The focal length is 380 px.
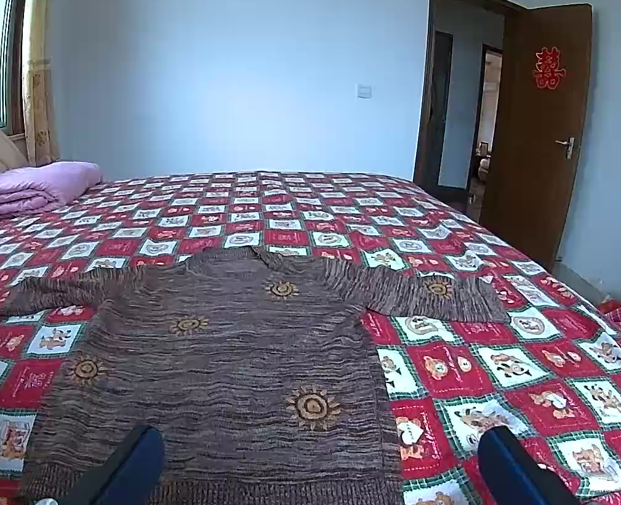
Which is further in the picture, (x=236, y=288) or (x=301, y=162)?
(x=301, y=162)

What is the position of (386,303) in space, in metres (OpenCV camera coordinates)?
(0.116, 0.076, 0.561)

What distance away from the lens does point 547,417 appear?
0.318 meters

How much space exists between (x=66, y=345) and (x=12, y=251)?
552 millimetres

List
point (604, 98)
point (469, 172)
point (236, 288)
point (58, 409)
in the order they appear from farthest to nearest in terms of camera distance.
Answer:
point (469, 172), point (604, 98), point (236, 288), point (58, 409)

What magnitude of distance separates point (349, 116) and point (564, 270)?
1818mm

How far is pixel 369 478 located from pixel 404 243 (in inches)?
24.32

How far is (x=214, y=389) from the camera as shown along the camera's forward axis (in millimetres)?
374

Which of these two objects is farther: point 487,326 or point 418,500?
point 487,326

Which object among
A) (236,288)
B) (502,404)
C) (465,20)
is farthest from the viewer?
(465,20)

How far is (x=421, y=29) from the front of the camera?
2.300 meters

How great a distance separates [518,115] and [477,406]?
288.7 centimetres

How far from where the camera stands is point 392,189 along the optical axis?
1.352m

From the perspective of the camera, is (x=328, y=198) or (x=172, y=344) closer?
(x=172, y=344)

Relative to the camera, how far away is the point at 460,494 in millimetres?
272

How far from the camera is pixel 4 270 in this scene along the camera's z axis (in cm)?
65.8

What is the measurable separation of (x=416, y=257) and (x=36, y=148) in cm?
192.7

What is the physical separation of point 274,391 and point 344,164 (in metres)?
2.342

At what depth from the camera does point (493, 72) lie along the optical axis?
3.953 meters

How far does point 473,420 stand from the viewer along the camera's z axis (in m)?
0.349

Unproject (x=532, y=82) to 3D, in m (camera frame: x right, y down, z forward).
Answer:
(1.621, -1.353, 2.283)

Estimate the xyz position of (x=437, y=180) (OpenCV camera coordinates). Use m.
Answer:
(1.517, -0.914, 4.366)

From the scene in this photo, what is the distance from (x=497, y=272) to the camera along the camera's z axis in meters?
0.714
